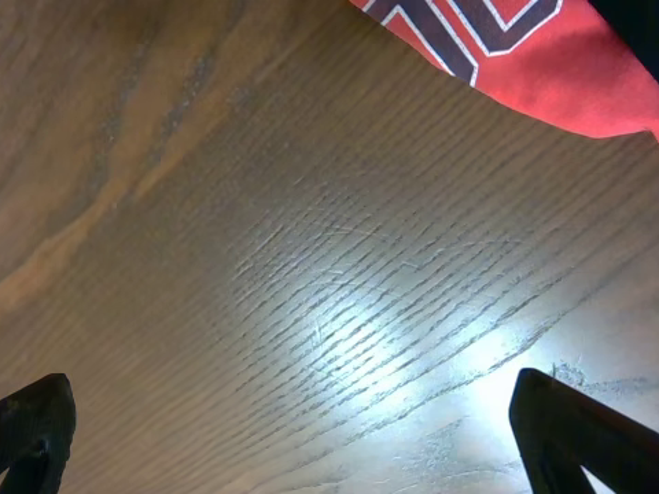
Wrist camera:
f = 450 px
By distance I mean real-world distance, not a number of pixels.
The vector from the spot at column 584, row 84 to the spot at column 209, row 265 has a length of 16.4 centimetres.
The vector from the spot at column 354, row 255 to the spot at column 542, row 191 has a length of 8.0 centimetres.
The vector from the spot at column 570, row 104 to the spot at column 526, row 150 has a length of 2.2 centimetres.
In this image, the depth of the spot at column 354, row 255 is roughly 19.9 centimetres.
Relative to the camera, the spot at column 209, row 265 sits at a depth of 20.5 centimetres.
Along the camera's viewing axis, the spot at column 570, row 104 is 16.5 centimetres out.
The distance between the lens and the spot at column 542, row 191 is 18.6 centimetres.
